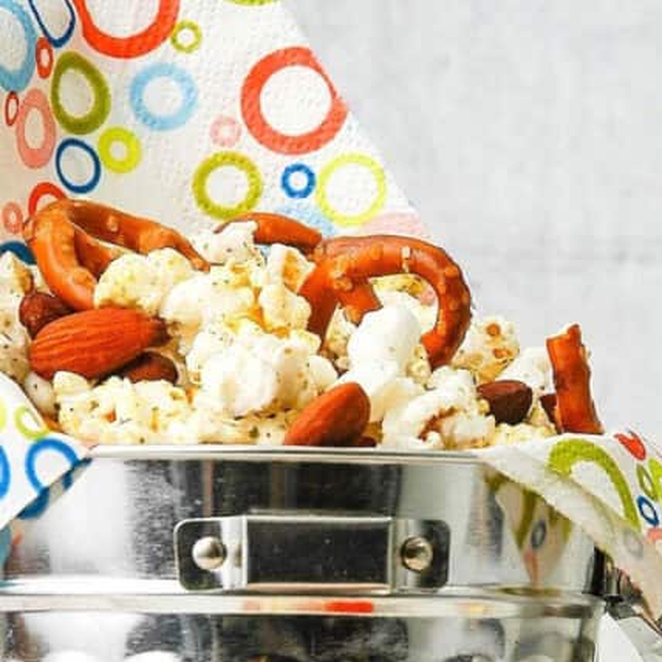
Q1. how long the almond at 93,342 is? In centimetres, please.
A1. around 2.4 centimeters

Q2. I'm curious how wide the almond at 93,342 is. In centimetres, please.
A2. I'd say 1.2 centimeters.

